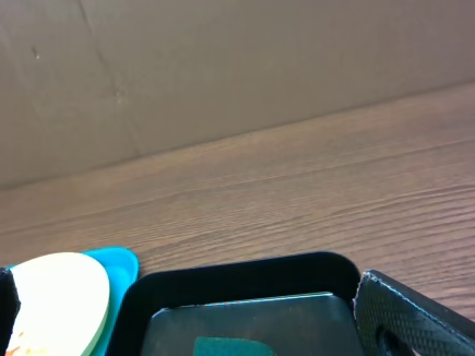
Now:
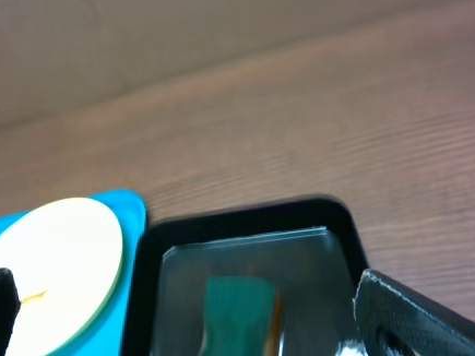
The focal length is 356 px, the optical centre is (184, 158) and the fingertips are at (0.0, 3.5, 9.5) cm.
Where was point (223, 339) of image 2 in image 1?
out of view
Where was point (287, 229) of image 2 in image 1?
[290, 294]
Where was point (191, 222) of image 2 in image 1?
[186, 275]
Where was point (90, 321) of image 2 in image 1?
out of view
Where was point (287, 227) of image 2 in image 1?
[290, 291]
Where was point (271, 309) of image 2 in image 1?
out of view
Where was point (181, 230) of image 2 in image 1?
[174, 286]
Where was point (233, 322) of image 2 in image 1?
out of view
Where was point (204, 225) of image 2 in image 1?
[200, 281]
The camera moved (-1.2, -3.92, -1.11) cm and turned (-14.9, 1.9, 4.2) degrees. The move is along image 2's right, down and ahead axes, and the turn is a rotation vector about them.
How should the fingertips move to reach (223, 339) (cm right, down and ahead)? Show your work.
In image 1: out of view, so can't triangulate
Depth ≈ 25.4 cm
Right of the camera ≈ 2.8 cm
Down from the camera ≈ 13.1 cm
From the fingertips = (right, down, depth) - fingertips = (2.8, 13.1, 25.4) - (0.0, 3.5, 9.5) = (2.8, 9.6, 15.9) cm
Would the fingertips close on that exact spot? no
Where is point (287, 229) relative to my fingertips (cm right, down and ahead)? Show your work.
In image 1: (290, 294)
Lens distortion: small
With the camera's turn undone = (290, 294) rotated by (14.9, -1.9, -4.2) degrees = (277, 188)
Parallax in y = 188 - 229 = -41 px
Pixels from centre = 188 - 158 = 30 px
Depth = (focal length × move down - pixels from centre × move ahead) / parallax = (356 × (-3.92) - 30 × (-1.11)) / (-41) = (-1395.52 - (-33.3)) / (-41) = -1362.22 / (-41) = 33.2 cm
Right of the camera = (x - centre x) × depth / focal length = (287 - 184) × 33.2 / 356 = 9.6 cm
Down from the camera = (y - centre y) × depth / focal length = (229 - 158) × 33.2 / 356 = 6.6 cm
From the fingertips = (right, down, depth) - fingertips = (9.6, 6.6, 33.2) - (0.0, 3.5, 9.5) = (9.6, 3.1, 23.7) cm
Would the fingertips close on that exact spot? no
